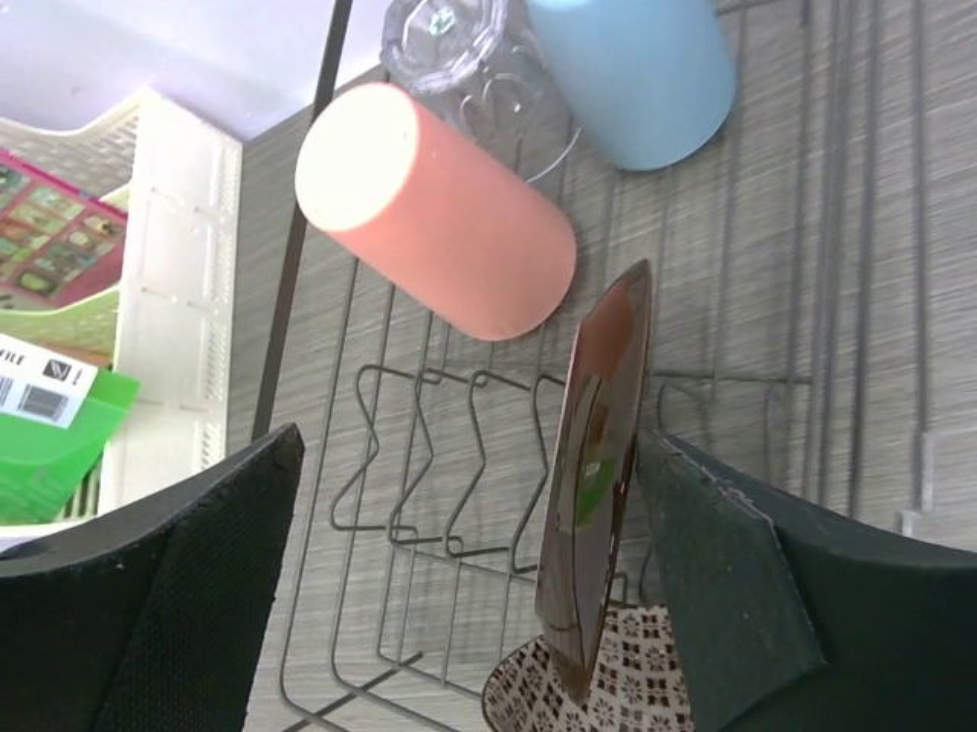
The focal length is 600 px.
### Could the gripper sweep through the whole right half of the photo and hit the light blue cup?
A: yes
B: no
A

### To tow the light blue cup further from the centre of the photo, which side of it should the rope be tied to, right or left?
A: left
B: right
B

